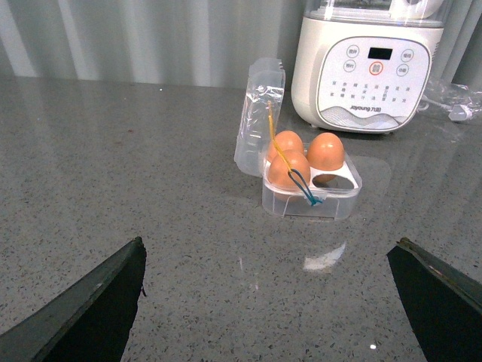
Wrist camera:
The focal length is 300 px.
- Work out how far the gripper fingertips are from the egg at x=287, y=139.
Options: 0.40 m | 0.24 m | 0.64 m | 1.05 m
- 0.24 m
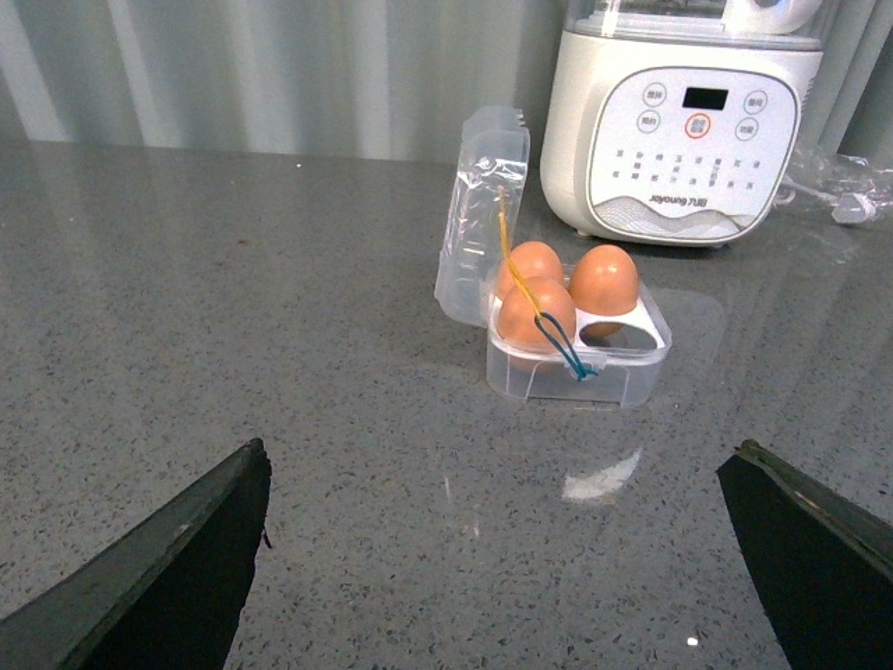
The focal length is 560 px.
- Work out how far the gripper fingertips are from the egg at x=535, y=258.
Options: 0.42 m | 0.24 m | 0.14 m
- 0.24 m
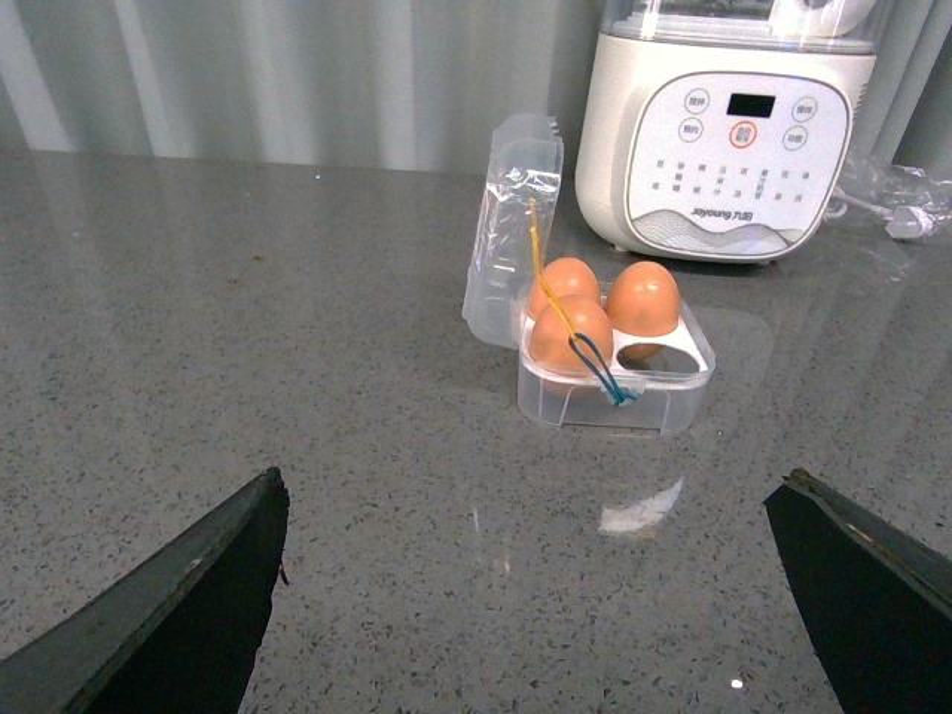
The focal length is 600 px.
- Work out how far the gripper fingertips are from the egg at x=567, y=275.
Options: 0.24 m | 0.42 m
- 0.24 m
